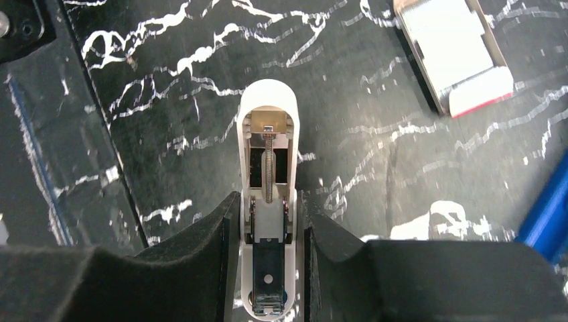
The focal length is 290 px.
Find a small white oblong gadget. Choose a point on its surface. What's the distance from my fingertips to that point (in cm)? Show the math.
Where the fingertips would meet: pixel (269, 198), depth: about 14.9 cm
Small white oblong gadget: pixel (266, 117), depth: about 10.9 cm
Ahead = object depth - fingertip depth = 10.9 - 14.9 = -4.0 cm
Right of the fingertips: about 0.1 cm
Down from the fingertips: about -3.5 cm
Straight-line distance = sqrt(ahead^2 + right^2 + down^2) = sqrt((-4.0)^2 + 0.1^2 + (-3.5)^2) = 5.3 cm
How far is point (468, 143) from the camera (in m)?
0.18
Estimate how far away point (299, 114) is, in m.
0.19
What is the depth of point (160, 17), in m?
0.21
